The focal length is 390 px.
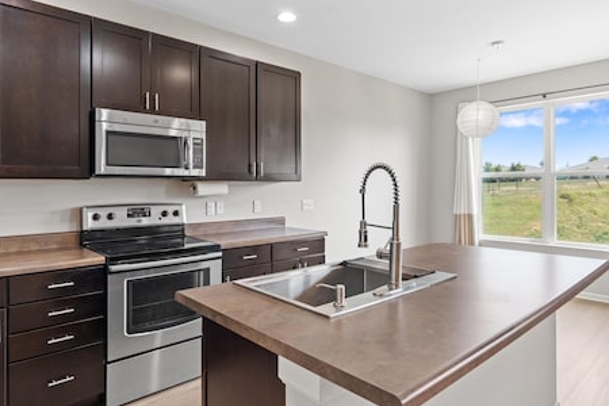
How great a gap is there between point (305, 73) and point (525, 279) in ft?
10.2

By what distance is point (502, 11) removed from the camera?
2.99 meters

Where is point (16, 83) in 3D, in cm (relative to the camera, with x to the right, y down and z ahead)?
(-164, -69, 222)

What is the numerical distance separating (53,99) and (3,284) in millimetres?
1096

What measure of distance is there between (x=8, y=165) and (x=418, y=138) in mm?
4789

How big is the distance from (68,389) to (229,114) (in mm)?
2126

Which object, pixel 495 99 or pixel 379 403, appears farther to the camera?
pixel 495 99

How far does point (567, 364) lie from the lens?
112 inches

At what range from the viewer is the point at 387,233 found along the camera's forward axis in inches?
198

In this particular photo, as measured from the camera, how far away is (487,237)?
5.32 meters

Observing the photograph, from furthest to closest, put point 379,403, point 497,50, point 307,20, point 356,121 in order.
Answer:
point 356,121, point 497,50, point 307,20, point 379,403

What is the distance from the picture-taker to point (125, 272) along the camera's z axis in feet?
7.59

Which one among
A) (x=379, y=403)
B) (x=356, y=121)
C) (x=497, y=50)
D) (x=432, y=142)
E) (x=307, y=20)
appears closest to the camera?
(x=379, y=403)

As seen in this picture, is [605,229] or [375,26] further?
[605,229]

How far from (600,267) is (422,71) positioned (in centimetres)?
336

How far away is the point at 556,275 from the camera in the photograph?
65.9 inches

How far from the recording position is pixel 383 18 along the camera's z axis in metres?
3.14

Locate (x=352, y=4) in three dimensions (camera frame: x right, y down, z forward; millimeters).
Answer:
(369, -1509, 2907)

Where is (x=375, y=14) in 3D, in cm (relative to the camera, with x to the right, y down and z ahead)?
(57, -152, 306)

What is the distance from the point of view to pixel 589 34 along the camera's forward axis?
345cm

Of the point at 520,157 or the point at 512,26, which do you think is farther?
the point at 520,157

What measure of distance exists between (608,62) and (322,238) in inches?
145

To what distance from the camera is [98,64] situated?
2502 mm
